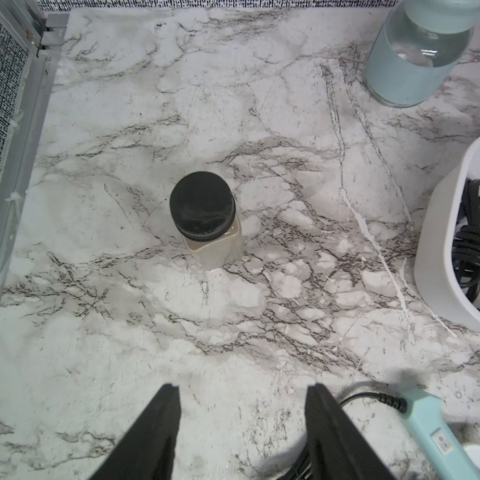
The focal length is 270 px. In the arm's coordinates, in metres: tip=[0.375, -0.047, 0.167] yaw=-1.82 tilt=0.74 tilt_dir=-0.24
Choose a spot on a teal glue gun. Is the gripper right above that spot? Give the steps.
Teal glue gun: pixel (454, 459)
Where the gripper would land: (240, 351)
Offset right in the image ≈ 0.165 m
Offset up in the image ≈ -0.073 m
Image right, in the arm's axes = (cos(yaw), sin(yaw)) = (cos(-1.82), sin(-1.82)) = (-0.247, -0.969)
Image up, in the arm's axes = (-sin(yaw), cos(yaw)) = (0.969, -0.247)
Move = offset right × image right + offset up × image up = 0.165 × (-0.247, -0.969) + (-0.073) × (0.969, -0.247) = (-0.111, -0.142) m
Target = tip + move = (0.375, -0.047) + (-0.111, -0.142) = (0.264, -0.189) m
Distance to move = √((-0.111)² + (-0.142)²) = 0.180 m
Lined up (within 0.02 m)? 0.180 ≥ 0.02, so no
